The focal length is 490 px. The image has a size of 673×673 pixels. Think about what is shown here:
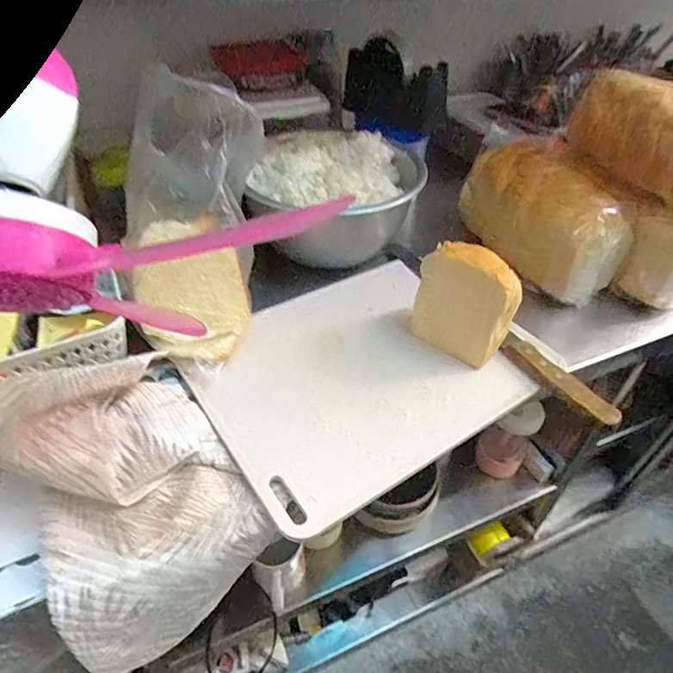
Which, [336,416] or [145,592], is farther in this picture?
[336,416]

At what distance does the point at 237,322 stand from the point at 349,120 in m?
0.46

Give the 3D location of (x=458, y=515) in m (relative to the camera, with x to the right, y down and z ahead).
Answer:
(0.212, 0.313, 0.849)

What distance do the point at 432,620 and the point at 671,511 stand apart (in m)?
0.75

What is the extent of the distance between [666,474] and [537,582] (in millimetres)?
516

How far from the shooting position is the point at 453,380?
1.676 ft

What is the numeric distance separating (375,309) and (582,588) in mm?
1059

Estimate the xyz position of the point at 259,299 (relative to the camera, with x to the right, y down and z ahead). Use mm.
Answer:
(-92, -45, 584)

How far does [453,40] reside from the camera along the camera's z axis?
2.013ft

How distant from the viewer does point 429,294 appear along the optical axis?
511 millimetres

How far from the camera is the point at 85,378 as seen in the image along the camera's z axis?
1.332 ft

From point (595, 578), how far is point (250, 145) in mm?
1299

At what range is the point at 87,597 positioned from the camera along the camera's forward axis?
35.3cm

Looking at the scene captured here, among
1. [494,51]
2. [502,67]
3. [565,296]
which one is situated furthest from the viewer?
[502,67]

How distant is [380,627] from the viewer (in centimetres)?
102.5

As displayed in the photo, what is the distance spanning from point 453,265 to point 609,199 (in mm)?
239

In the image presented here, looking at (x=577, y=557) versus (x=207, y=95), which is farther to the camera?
(x=577, y=557)

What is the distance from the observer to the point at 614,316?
1.993 feet

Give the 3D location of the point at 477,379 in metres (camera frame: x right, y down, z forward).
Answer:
(0.148, 0.046, 0.511)

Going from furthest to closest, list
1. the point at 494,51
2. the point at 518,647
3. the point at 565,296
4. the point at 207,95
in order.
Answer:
the point at 518,647, the point at 494,51, the point at 565,296, the point at 207,95

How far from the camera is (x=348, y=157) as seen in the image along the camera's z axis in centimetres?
63.9

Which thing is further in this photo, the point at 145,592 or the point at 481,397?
the point at 481,397

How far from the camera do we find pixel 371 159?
0.63m
